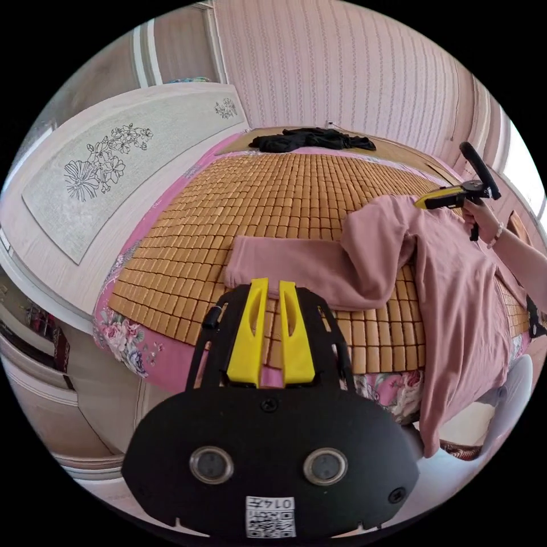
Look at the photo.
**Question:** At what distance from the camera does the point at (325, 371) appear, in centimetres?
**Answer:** ~6.2 centimetres

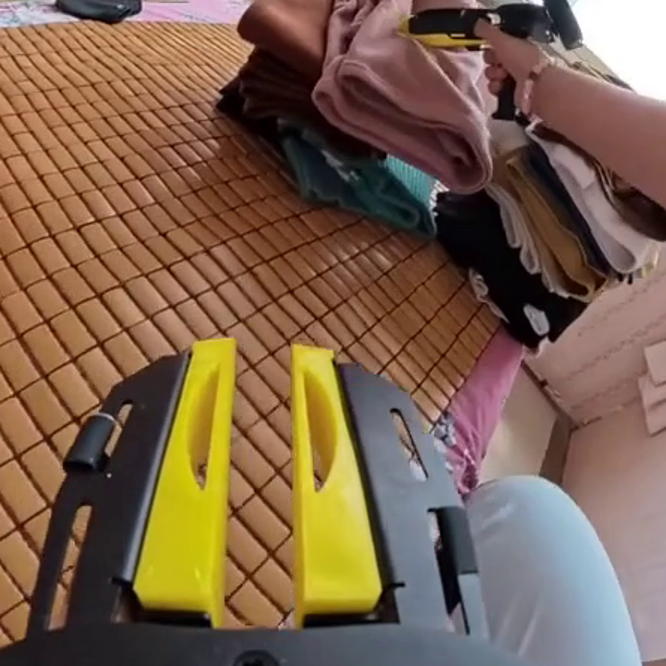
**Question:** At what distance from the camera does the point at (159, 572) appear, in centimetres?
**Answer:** ~5.9 centimetres

